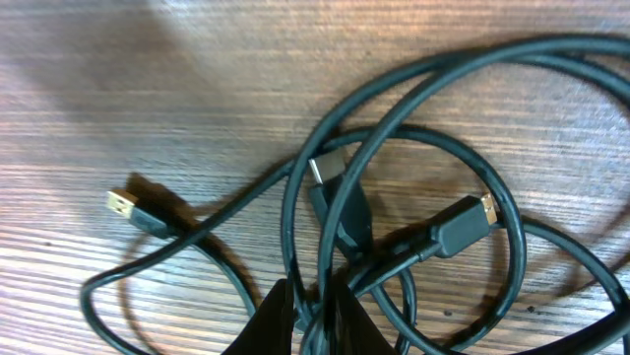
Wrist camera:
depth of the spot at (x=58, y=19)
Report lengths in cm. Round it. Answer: about 12 centimeters
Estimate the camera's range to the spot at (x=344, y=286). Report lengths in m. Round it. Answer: about 0.09 meters
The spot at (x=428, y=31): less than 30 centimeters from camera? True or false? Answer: true
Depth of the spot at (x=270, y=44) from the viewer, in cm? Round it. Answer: about 12 centimeters
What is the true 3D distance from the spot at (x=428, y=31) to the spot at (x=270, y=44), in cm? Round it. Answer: about 6 centimeters
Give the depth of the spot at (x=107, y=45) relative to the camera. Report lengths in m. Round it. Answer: about 0.13 meters
